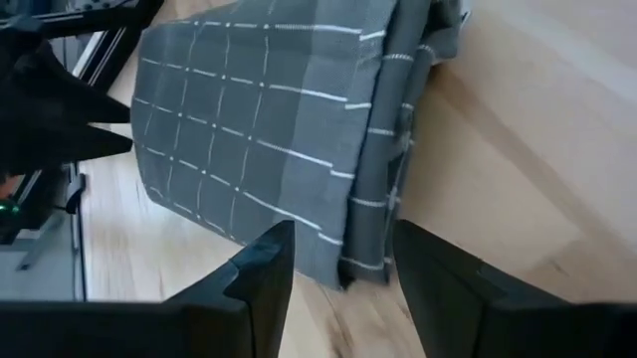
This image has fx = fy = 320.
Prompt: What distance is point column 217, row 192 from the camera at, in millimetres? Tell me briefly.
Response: The camera sees point column 217, row 192 at a depth of 201 mm.

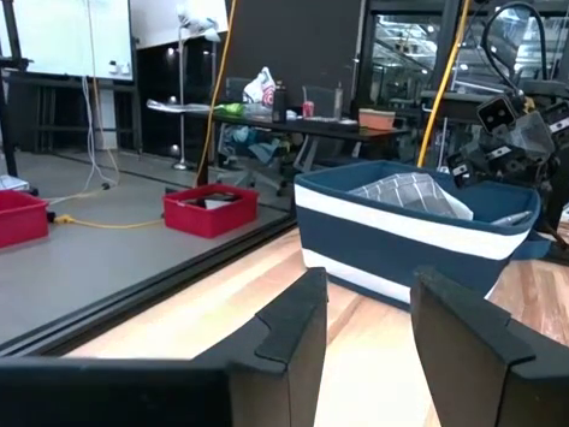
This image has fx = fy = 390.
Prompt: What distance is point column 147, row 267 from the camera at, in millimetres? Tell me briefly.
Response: The camera sees point column 147, row 267 at a depth of 2315 mm.

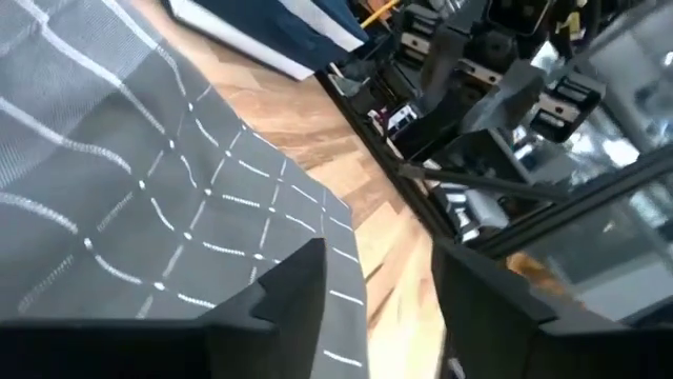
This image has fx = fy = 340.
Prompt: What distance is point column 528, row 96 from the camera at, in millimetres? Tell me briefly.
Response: The camera sees point column 528, row 96 at a depth of 291 mm.

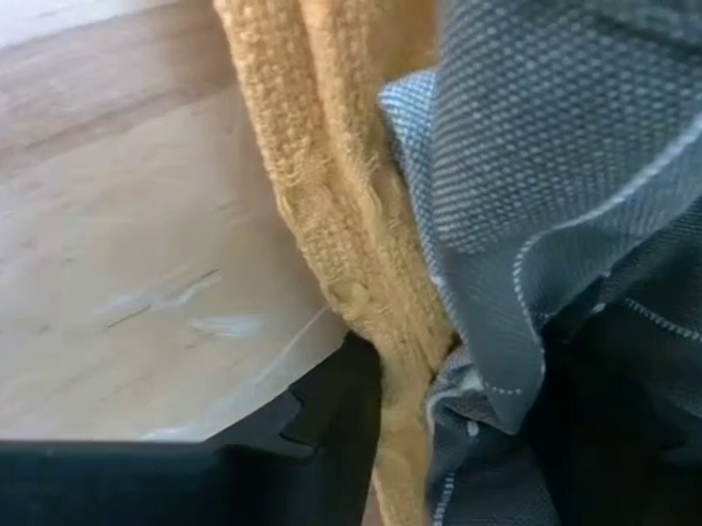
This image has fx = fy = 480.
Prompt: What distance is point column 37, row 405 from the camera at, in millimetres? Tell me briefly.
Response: The camera sees point column 37, row 405 at a depth of 81 mm.

